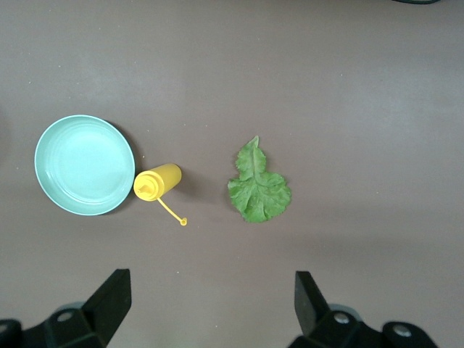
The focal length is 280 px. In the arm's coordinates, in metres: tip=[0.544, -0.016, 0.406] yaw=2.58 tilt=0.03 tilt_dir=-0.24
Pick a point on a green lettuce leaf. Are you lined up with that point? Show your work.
Green lettuce leaf: at (257, 185)
Going straight down, the gripper lands at: (231, 179)
Error right in the picture ≈ 0.050 m
Error up in the picture ≈ -0.010 m
Picture right, in the arm's axes = (cos(yaw), sin(yaw)) = (cos(2.58), sin(2.58)) = (-0.846, 0.533)
Picture up, in the arm's axes = (-sin(yaw), cos(yaw)) = (-0.533, -0.846)
Move = error right × picture right + error up × picture up = 0.050 × (-0.846, 0.533) + (-0.010) × (-0.533, -0.846) = (-0.037, 0.035) m
Goal = tip + move = (0.544, -0.016) + (-0.037, 0.035) = (0.507, 0.019) m
Distance to move = √((-0.037)² + 0.035²) = 0.051 m
Lined up (within 0.02 m)? 0.051 ≥ 0.02, so no
